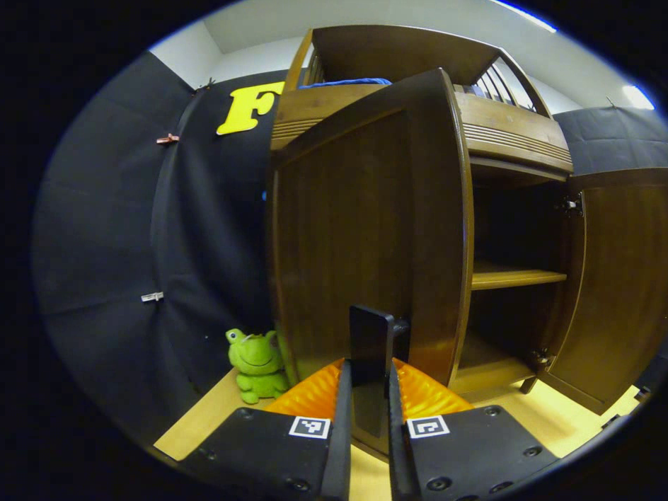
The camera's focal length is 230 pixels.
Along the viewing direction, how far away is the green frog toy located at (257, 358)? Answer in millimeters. 453 millimeters.
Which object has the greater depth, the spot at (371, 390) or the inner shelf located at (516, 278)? The inner shelf located at (516, 278).
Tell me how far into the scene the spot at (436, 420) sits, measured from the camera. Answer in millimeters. 54 millimeters.
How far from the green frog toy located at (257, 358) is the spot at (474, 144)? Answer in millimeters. 639 millimeters.
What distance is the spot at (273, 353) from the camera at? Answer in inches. 18.4 inches.
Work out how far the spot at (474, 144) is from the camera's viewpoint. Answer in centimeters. 26.0 centimeters.
